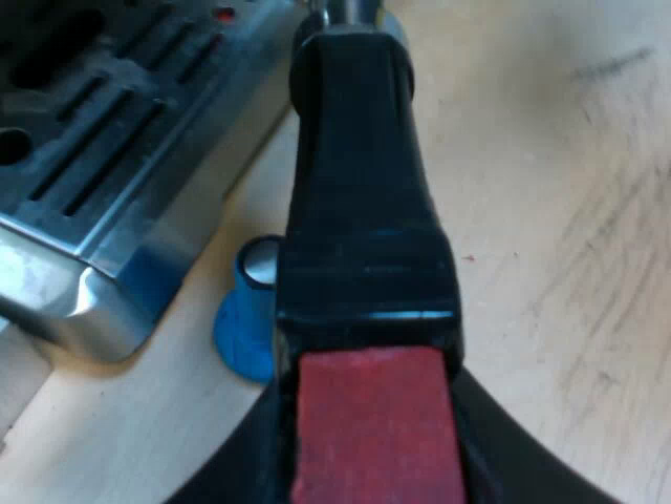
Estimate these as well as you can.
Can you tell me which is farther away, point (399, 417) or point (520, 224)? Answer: Point (520, 224)
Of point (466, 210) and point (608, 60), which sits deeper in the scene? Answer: Point (608, 60)
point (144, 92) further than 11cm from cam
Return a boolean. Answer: True
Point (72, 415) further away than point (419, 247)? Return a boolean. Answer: True
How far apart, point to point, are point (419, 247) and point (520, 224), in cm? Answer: 25cm
